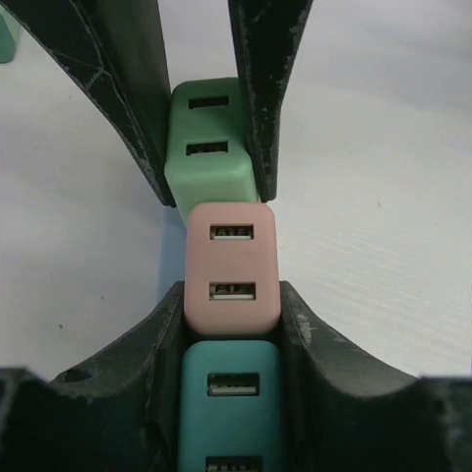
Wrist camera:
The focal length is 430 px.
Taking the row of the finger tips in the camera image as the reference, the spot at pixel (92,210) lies above it.
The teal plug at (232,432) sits 60 millimeters from the gripper's fingertips.
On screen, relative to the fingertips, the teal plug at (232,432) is lower.
